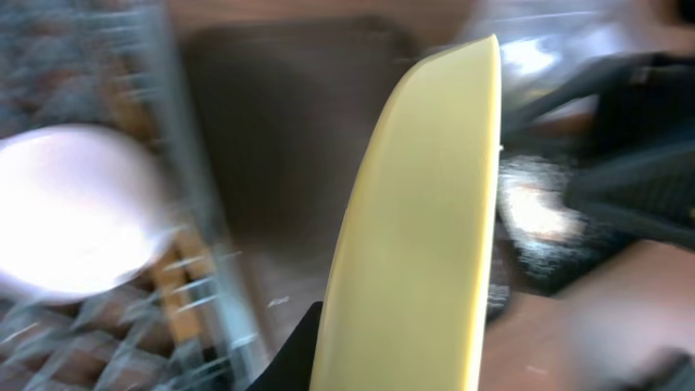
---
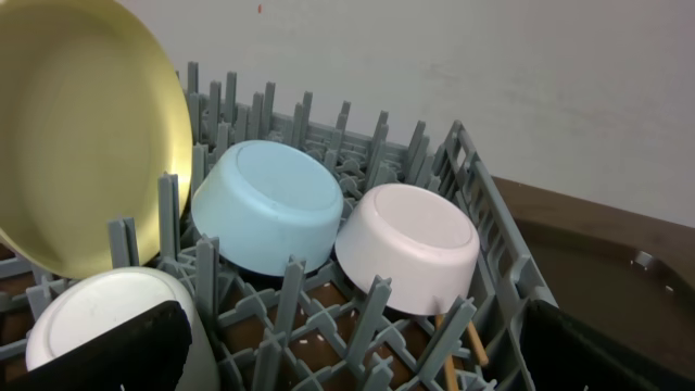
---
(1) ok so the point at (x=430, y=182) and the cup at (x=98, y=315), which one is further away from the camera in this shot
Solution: The point at (x=430, y=182).
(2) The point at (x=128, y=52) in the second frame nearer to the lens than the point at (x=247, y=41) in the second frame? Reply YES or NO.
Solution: YES.
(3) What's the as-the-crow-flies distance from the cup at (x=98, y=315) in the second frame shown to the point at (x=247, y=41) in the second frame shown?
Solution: 505mm.
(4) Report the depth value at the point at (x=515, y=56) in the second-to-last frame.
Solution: 523mm.
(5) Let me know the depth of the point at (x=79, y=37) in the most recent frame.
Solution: 221mm.
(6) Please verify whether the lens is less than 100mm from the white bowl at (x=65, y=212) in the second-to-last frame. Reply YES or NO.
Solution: NO.
